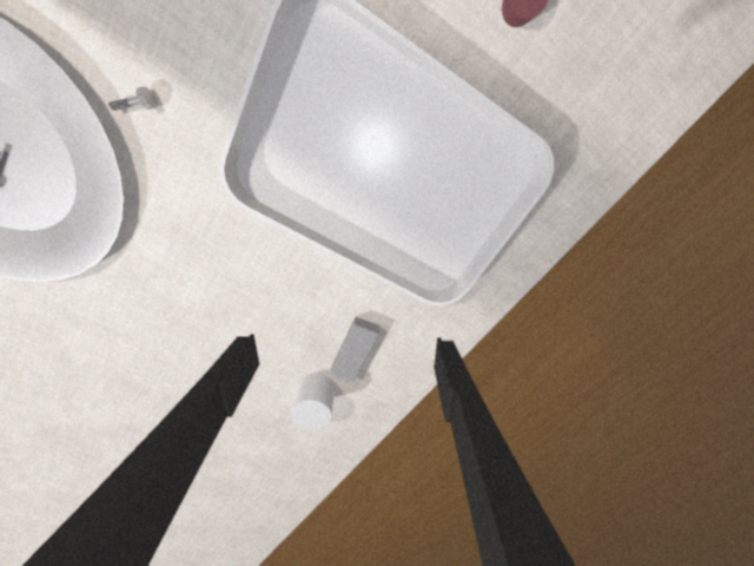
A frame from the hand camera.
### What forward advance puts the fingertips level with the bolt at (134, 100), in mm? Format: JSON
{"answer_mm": 250}

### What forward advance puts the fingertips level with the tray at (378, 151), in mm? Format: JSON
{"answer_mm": 269}

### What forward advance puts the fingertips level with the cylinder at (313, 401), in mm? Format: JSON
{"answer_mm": 213}

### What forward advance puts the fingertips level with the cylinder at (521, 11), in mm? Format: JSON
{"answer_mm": 255}

